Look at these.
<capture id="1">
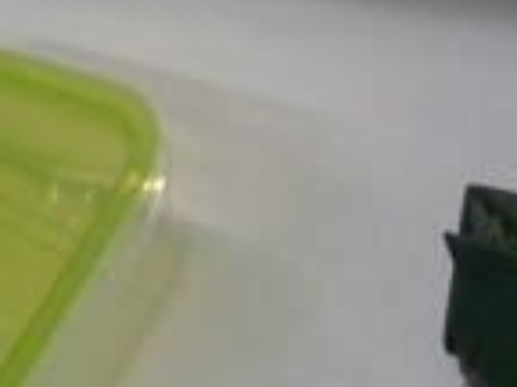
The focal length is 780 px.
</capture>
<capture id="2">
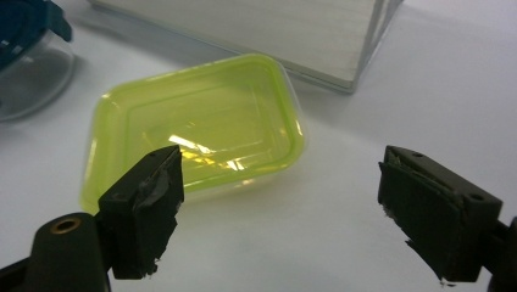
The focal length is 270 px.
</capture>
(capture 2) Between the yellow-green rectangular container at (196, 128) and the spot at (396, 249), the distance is 16.8cm.
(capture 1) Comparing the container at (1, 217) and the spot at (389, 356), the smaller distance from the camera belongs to the spot at (389, 356).
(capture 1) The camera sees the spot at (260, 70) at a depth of 24.1cm.
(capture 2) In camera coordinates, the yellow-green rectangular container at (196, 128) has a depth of 20.0cm.
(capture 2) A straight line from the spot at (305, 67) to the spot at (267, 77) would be 6.6cm long.
